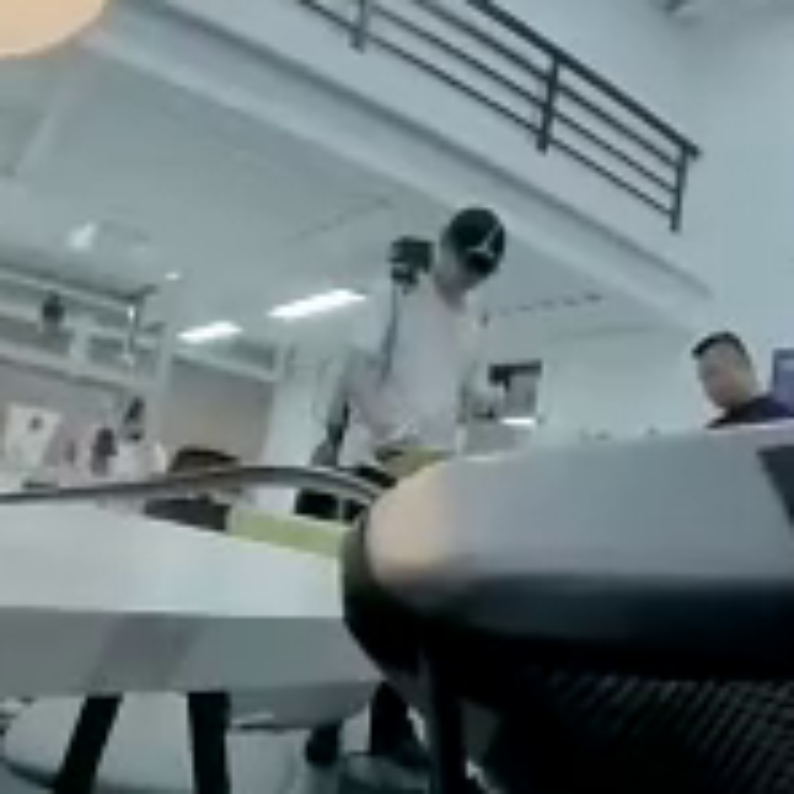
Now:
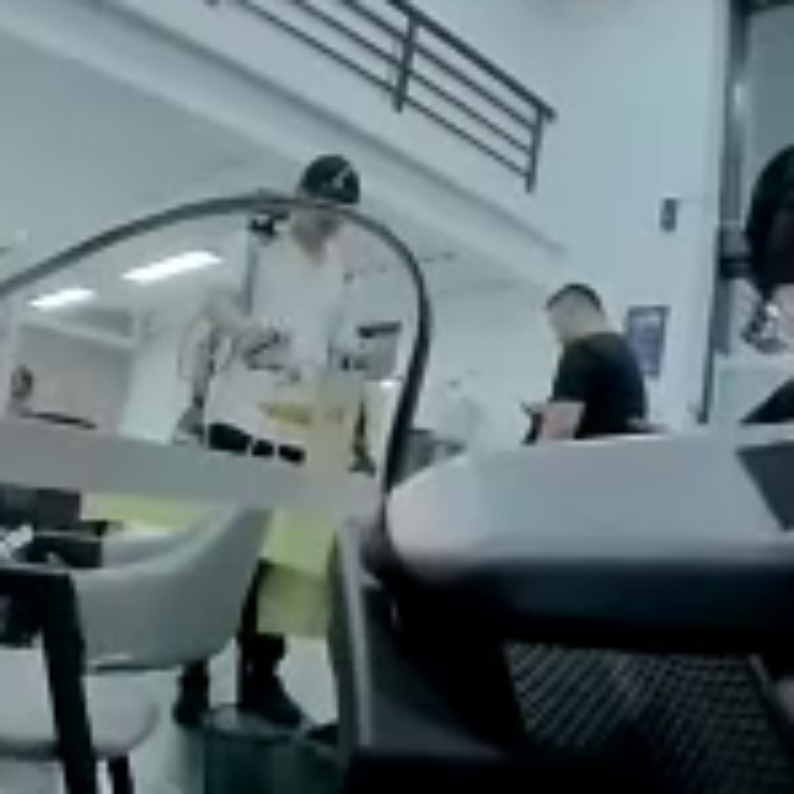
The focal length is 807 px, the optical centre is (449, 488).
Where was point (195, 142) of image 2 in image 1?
[341, 183]
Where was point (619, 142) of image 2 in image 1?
[766, 180]
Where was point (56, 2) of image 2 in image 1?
[206, 48]
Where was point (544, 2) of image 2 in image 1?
[687, 38]
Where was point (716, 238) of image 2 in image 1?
out of view
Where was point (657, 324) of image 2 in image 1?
out of view
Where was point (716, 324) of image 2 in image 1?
out of view
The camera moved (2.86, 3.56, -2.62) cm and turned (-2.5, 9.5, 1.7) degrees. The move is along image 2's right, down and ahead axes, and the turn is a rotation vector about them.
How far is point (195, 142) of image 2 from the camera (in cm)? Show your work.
Same point in image 1: (341, 183)
Lens distortion: too large to triangulate
Depth by eye ≈ 354.0 cm
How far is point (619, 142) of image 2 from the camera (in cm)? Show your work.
Same point in image 1: (766, 180)
Lens distortion: too large to triangulate
Depth by eye ≈ 482.2 cm
